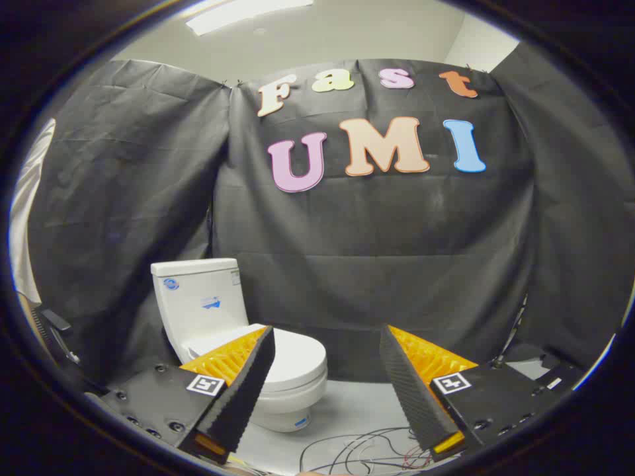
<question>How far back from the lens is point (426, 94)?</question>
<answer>Point (426, 94) sits about 737 mm away.</answer>
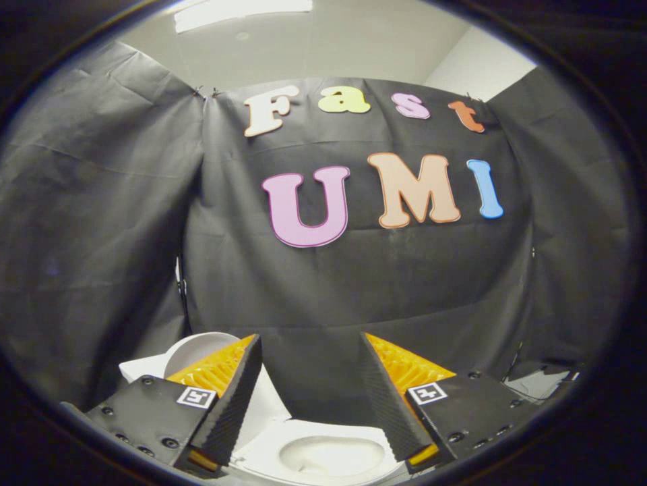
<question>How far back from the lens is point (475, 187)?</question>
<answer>Point (475, 187) sits about 734 mm away.</answer>
